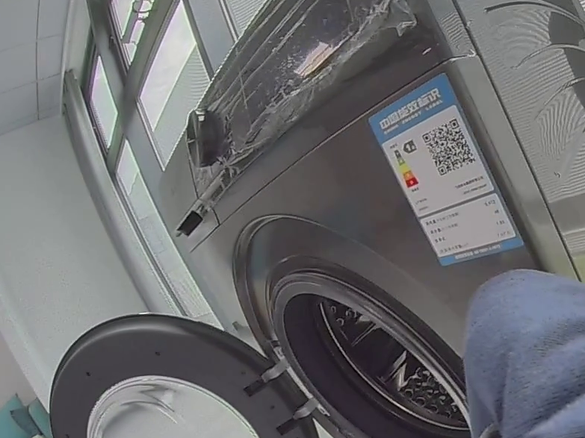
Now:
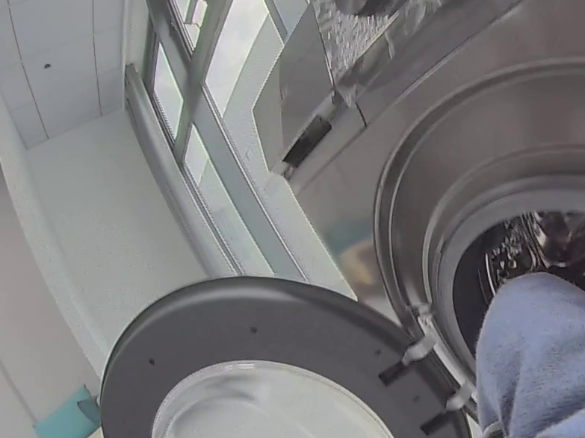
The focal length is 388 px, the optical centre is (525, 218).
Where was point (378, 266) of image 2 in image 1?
[244, 310]
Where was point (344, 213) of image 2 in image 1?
[218, 273]
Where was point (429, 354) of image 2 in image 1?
[283, 374]
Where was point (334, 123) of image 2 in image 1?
[203, 217]
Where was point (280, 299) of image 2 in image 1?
[175, 332]
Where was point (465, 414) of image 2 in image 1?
[312, 419]
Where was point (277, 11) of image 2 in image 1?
[203, 44]
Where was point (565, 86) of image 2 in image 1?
[305, 228]
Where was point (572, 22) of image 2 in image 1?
[297, 196]
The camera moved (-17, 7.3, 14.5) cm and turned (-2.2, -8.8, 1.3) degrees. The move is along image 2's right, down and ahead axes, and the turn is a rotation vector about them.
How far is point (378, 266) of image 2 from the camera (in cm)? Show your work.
Same point in image 1: (244, 310)
Lens distortion: too large to triangulate
Estimated depth ≈ 39.6 cm
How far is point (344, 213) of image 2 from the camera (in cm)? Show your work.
Same point in image 1: (218, 273)
Lens distortion: too large to triangulate
Estimated depth ≈ 38.0 cm
